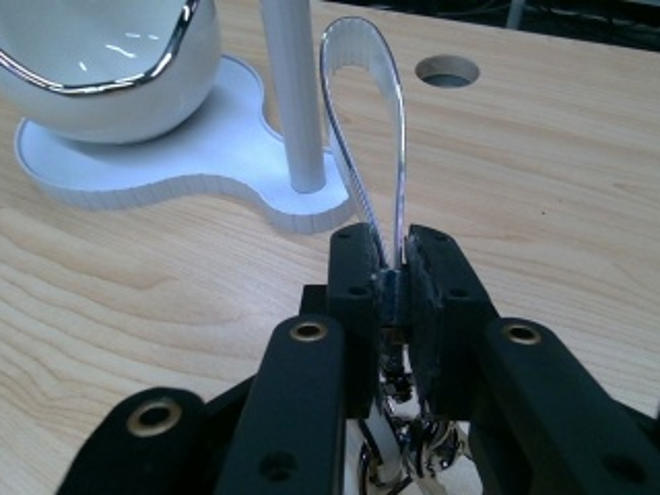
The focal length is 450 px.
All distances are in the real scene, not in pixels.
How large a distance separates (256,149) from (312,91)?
81 mm

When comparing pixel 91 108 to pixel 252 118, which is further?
pixel 252 118

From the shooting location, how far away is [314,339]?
72 mm

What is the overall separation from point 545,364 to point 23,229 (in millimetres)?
298

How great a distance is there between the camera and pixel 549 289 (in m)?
0.215

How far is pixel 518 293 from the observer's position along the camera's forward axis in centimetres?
21.6

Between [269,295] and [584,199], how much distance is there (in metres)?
0.186

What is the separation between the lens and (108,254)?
25.4 cm

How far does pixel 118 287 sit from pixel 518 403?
224 millimetres

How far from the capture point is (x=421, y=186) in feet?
0.878

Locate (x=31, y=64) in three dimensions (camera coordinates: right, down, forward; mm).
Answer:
(-179, -110, 277)

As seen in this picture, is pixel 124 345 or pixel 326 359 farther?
pixel 124 345

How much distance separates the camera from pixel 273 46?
19.3cm

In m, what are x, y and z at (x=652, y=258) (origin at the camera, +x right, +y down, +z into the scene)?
(0.166, 0.006, 0.221)

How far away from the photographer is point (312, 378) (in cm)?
6.3

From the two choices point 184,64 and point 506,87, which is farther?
point 506,87

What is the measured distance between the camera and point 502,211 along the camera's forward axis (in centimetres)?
25.0

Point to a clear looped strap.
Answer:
(364,124)
